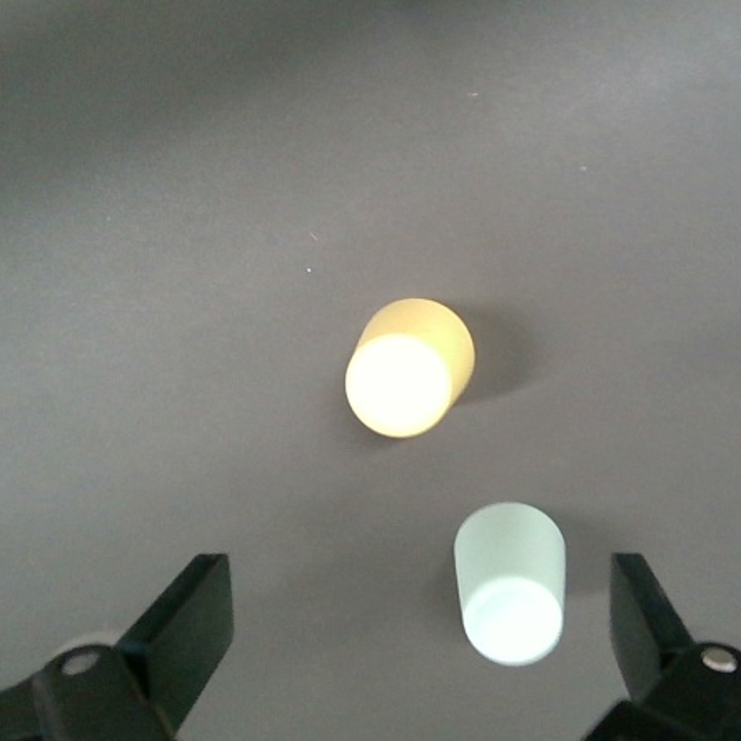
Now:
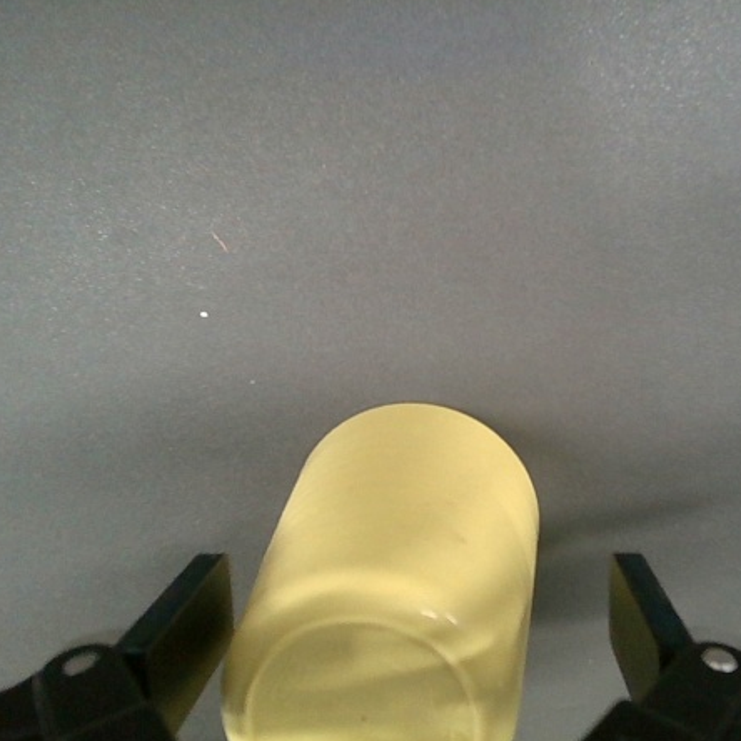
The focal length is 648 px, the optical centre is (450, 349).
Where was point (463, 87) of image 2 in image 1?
[407, 154]
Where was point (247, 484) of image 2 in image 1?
[331, 347]
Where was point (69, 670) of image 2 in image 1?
on the gripper
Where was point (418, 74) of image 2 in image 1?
[386, 151]
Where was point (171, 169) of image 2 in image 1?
[283, 206]
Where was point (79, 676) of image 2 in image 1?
on the gripper
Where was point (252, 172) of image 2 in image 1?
[319, 203]
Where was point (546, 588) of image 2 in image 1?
[477, 381]
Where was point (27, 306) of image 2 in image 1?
[223, 276]
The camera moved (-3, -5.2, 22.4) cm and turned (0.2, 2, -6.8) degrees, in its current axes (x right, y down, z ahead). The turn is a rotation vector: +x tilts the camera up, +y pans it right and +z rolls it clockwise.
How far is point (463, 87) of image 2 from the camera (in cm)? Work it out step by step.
In image 1: (407, 154)
Lens distortion: small
Corrected for the turn = (407, 154) rotated by (-0.2, -2, 6.8) degrees = (408, 151)
Disparity in y = 151 - 87 = 64 px
Pixels from centre = 151 - 349 = -198 px
Depth = (focal length * move down - pixels from centre * move ahead) / disparity = (648 * (-5.2) - (-198) * 22.4) / 64 = (-3369.6 - (-4435.2)) / 64 = 1065.6 / 64 = 16.6 cm
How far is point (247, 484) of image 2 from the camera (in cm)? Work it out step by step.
In image 1: (331, 347)
Lens distortion: small
Corrected for the turn = (331, 347) rotated by (-0.2, -2, 6.8) degrees = (308, 334)
Disparity in y = 334 - 484 = -150 px
Pixels from centre = 334 - 349 = -15 px
Depth = (focal length * move down - pixels from centre * move ahead) / disparity = (648 * (-5.2) - (-15) * 22.4) / (-150) = (-3369.6 - (-336)) / (-150) = -3033.6 / (-150) = 20.2 cm
